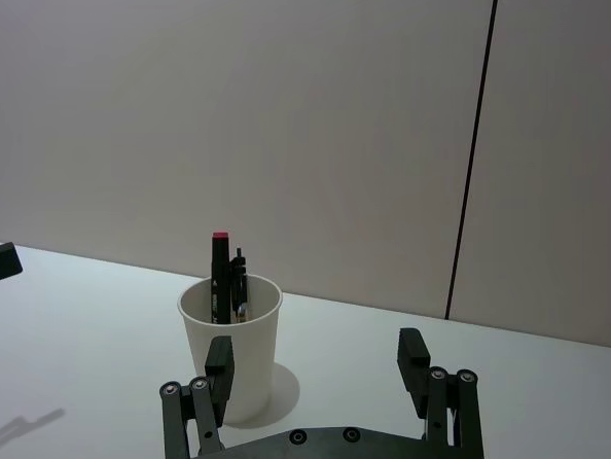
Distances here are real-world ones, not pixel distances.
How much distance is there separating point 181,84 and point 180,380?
1.178 feet

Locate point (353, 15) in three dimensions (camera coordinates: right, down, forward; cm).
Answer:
(5.1, -23.0, 43.2)

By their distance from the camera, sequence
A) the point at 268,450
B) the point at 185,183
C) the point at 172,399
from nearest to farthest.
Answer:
the point at 268,450
the point at 172,399
the point at 185,183

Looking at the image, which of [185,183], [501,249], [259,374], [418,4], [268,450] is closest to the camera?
[268,450]

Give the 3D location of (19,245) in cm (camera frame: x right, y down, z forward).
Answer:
(-50.9, 2.8, 71.3)

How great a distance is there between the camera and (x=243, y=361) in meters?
0.336

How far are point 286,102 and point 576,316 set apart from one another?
1.394 feet

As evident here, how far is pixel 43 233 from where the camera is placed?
687 millimetres

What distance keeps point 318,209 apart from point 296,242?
0.058 metres

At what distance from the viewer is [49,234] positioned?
26.94 inches

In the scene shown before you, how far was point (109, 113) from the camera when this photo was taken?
0.566 metres

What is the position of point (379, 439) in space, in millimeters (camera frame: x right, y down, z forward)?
(17, 48, 93)

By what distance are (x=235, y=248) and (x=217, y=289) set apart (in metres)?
0.217

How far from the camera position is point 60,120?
0.594m

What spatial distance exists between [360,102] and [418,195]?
127 millimetres

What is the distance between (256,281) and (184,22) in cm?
33.6

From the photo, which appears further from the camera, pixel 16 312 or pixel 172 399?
pixel 16 312

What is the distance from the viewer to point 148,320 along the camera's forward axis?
0.513 meters

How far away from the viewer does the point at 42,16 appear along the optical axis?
53.9 cm

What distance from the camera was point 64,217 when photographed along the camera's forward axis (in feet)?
2.170

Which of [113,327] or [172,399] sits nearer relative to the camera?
[172,399]

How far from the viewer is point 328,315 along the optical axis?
1.738ft

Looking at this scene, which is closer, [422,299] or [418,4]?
[418,4]
